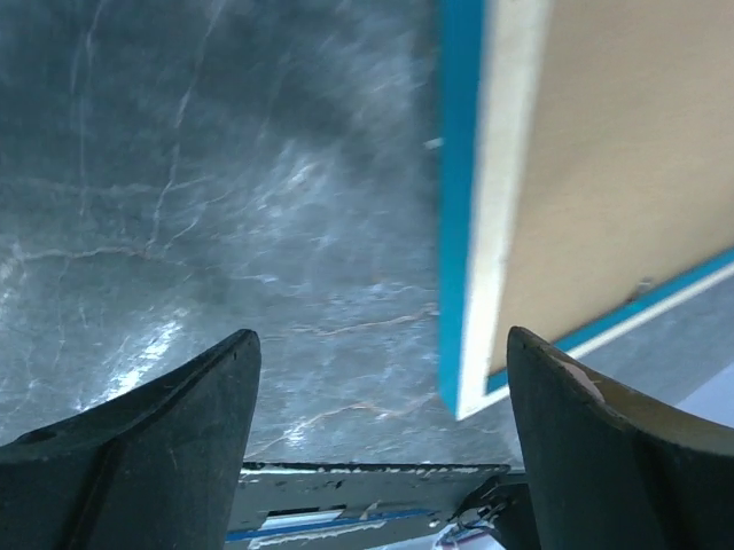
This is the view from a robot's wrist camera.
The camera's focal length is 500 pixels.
Question: Next, the distance between point 422,56 and point 440,83. Answer in m. Leave out the unit.
Answer: 0.011

Question: depth from camera for point 422,56
Answer in m. Leave out the unit.
Answer: 0.125

Question: Depth check: is point 145,245 in front of point 725,34 from the camera's point of view? (yes/no)
Answer: yes

Question: Point 382,167 — depth in m? Leave out the unit.
Answer: 0.144

Question: Tell me: point 306,91 or point 7,423, which is nearer the camera?
Answer: point 306,91

Question: Along the viewing direction, how far away is point 440,83 in m? Leave out the unit.
Answer: 0.133

